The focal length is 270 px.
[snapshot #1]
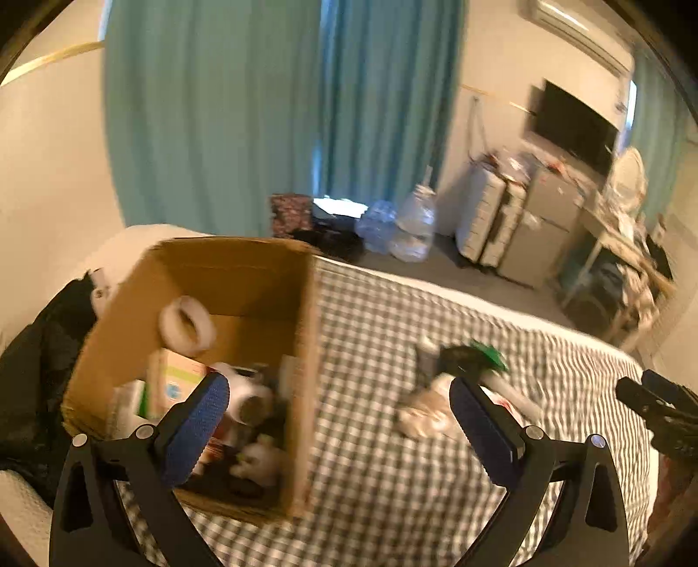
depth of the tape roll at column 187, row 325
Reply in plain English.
32.0 cm from the camera.

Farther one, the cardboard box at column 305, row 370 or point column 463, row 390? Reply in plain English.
The farther one is the cardboard box at column 305, row 370.

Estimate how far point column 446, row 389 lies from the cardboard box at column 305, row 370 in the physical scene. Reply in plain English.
It comes to 18.8 cm.

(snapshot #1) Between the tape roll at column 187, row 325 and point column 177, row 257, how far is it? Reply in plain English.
Just about 9.3 cm.

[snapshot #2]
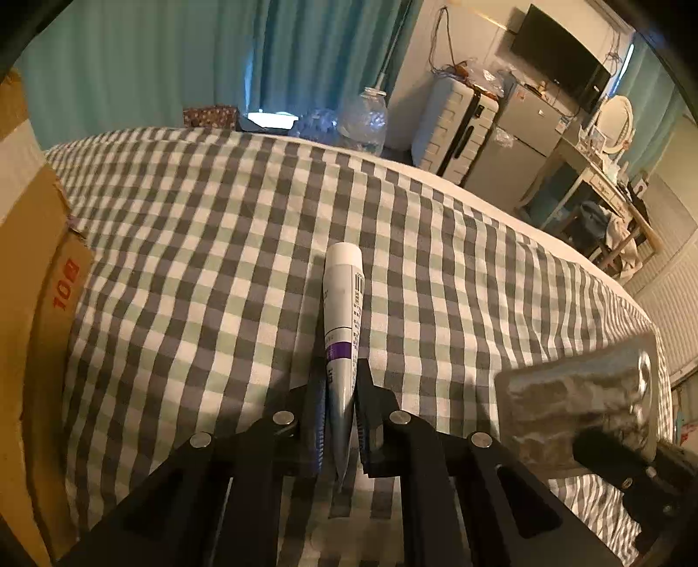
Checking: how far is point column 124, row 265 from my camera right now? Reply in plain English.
It's about 11.8 cm away.

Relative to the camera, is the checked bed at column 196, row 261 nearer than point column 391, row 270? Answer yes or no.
Yes.

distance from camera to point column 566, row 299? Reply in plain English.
I'd estimate 16.8 cm.

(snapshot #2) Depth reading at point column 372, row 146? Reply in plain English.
I'd say 111.3 cm.

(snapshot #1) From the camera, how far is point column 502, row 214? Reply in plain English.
It's about 128.8 cm away.

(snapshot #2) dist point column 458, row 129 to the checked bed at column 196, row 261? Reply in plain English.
roughly 137.3 cm

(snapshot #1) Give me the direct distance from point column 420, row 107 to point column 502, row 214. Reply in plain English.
About 89.8 cm apart.

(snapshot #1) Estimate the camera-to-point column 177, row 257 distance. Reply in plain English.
The camera is 29.7 cm from point column 177, row 257.

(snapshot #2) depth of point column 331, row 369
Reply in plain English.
It's roughly 10.9 cm from the lens.

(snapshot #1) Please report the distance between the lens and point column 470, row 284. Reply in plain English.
Around 149.1 cm.

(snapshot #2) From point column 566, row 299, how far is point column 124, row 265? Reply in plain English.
Around 32.5 cm.

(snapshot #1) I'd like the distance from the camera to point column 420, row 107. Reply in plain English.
I'd estimate 140.2 cm.

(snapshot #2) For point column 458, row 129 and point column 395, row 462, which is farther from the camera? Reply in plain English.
I'd go with point column 458, row 129.

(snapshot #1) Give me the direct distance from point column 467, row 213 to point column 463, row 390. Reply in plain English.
That's roughly 175.9 cm.

